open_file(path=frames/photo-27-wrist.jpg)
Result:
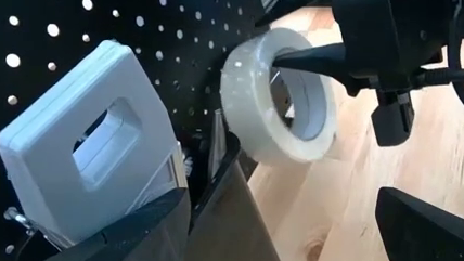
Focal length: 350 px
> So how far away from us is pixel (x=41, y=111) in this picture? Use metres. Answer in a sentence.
That's 0.076 metres.
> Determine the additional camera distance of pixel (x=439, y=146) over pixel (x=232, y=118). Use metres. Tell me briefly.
Estimated 0.068 metres.
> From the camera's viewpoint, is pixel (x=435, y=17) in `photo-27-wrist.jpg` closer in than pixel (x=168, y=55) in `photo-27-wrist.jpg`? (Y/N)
Y
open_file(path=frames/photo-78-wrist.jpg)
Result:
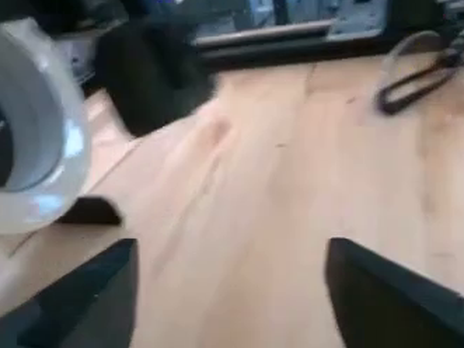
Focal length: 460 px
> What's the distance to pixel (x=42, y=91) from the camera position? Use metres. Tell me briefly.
0.225 metres, roughly.
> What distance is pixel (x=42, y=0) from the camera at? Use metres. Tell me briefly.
Approximately 0.145 metres.
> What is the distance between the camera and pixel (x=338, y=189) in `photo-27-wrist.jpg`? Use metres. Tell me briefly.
Depth: 0.339 metres.
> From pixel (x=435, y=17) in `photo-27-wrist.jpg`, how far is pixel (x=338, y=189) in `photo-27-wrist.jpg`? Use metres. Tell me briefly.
Approximately 0.201 metres.
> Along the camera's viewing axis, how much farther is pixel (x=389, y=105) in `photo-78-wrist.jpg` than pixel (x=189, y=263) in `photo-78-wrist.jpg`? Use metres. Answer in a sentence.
That's about 0.106 metres.
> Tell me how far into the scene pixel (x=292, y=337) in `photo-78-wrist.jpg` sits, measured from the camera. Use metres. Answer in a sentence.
I'd say 0.181 metres.
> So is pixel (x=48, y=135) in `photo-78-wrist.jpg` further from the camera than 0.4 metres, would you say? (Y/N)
N
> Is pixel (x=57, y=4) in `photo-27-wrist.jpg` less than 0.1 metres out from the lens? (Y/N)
N
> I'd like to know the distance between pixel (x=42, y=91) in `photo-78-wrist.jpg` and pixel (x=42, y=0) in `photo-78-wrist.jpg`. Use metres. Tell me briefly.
Roughly 0.088 metres in a straight line.
